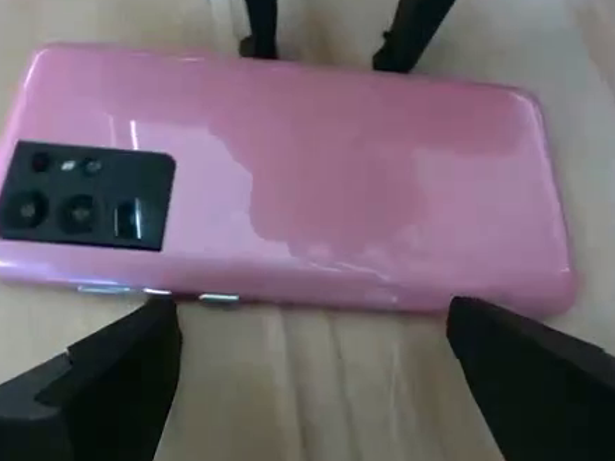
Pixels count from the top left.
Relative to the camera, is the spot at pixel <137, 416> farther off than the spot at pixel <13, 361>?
no
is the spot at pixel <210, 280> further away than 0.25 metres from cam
no
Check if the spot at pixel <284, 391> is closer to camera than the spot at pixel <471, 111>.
yes
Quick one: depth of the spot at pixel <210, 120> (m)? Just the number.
0.115
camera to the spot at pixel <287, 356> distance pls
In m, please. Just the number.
0.107
